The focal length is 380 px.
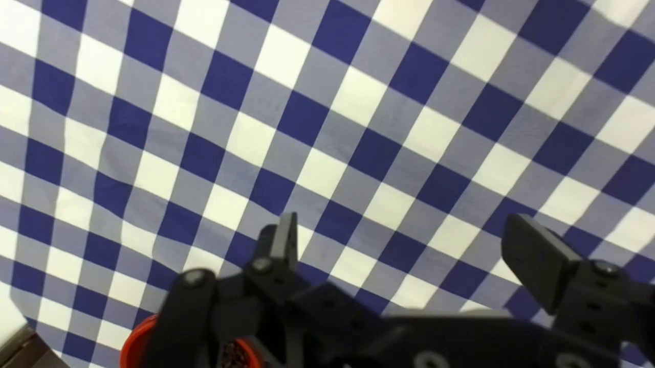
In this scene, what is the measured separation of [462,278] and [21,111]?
513mm

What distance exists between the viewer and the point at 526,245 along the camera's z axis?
0.143m

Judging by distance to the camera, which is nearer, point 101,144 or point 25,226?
point 101,144

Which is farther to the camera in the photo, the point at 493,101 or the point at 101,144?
the point at 101,144

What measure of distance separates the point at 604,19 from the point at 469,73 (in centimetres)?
11.5

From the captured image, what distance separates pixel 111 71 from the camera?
36.9 centimetres

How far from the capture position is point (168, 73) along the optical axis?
14.37 inches

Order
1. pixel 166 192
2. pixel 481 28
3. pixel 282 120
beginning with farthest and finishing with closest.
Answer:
1. pixel 166 192
2. pixel 282 120
3. pixel 481 28

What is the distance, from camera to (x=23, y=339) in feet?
2.387

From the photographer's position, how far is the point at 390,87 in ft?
1.162

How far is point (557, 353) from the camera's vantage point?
0.074 m

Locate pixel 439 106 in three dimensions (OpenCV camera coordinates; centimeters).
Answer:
(10.6, -7.5, 35.8)

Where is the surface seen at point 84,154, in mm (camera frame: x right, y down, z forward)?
(-265, -34, 407)

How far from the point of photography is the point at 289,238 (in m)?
0.136

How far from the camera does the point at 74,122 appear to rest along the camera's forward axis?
15.49 inches

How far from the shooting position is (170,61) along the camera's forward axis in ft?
1.183

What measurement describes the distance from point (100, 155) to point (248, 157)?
6.44 inches

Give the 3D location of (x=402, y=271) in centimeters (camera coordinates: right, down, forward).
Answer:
(8.5, 10.0, 43.5)

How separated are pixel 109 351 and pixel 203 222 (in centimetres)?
26.9

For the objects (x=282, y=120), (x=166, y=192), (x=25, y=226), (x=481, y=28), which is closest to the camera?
(x=481, y=28)

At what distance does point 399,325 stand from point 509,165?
1.089ft

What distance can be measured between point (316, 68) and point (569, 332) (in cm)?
31.2

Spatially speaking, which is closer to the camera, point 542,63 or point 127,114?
point 542,63
